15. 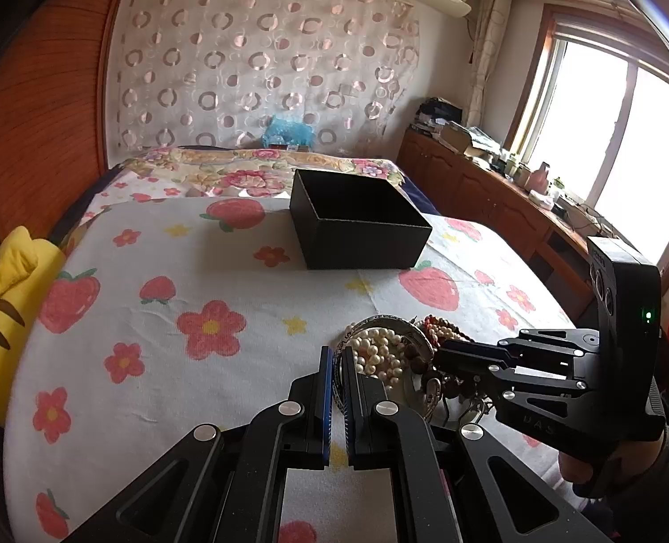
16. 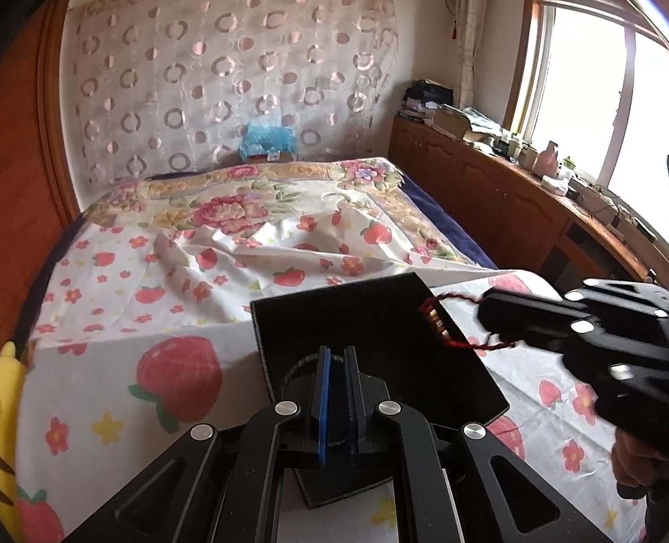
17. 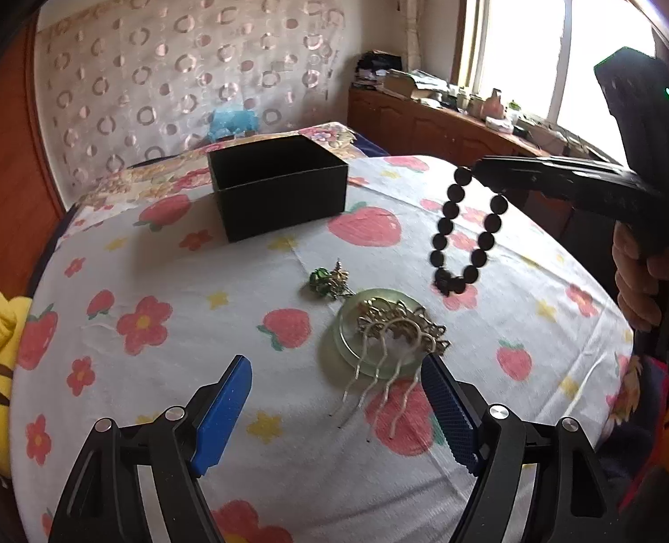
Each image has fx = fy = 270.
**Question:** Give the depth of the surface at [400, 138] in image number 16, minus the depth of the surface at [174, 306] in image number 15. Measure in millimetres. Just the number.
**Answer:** 1703

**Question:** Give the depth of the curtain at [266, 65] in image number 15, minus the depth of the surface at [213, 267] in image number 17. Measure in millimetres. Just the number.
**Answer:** 1257

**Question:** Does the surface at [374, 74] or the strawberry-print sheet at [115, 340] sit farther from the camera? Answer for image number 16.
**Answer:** surface at [374, 74]

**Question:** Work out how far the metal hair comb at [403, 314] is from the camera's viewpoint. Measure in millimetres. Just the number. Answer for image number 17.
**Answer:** 180

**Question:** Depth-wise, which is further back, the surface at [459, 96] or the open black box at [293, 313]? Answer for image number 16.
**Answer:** surface at [459, 96]

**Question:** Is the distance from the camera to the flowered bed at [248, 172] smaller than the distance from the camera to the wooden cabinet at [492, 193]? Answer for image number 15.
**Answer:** Yes

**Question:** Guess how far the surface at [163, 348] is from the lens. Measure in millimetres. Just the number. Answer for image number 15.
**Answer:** 163

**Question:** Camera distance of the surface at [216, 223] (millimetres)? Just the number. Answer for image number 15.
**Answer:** 294

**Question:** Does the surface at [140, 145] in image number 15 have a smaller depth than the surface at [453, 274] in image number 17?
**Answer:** No

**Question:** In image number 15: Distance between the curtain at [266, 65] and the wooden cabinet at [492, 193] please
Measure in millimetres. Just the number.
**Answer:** 1721

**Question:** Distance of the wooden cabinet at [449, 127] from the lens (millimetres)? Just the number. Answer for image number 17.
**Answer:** 1303

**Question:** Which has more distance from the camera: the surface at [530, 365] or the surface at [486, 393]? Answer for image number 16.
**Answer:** surface at [530, 365]

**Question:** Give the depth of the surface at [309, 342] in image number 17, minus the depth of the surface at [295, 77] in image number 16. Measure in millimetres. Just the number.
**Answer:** -1305

